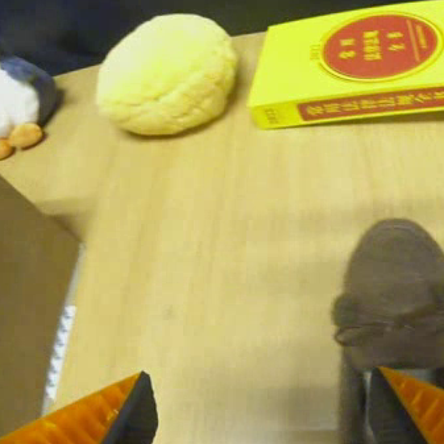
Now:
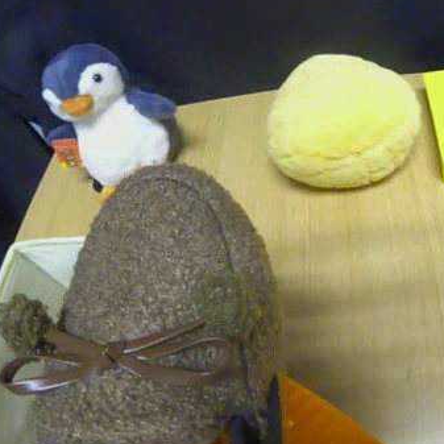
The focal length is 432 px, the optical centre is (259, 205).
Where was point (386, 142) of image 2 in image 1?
[181, 88]
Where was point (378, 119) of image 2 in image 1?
[174, 66]
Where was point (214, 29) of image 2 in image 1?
[103, 2]
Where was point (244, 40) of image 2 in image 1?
[129, 9]
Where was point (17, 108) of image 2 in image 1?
out of view
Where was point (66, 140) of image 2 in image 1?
out of view
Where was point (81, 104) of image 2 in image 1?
out of view
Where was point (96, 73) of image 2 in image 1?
out of view
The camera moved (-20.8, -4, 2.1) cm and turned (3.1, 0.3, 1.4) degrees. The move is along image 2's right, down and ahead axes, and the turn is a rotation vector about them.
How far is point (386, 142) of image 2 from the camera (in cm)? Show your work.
In image 1: (181, 88)
Lens distortion: too large to triangulate
Depth by eye ≈ 40.9 cm
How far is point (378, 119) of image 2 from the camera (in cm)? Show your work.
In image 1: (174, 66)
Lens distortion: too large to triangulate
Depth by eye ≈ 40.1 cm
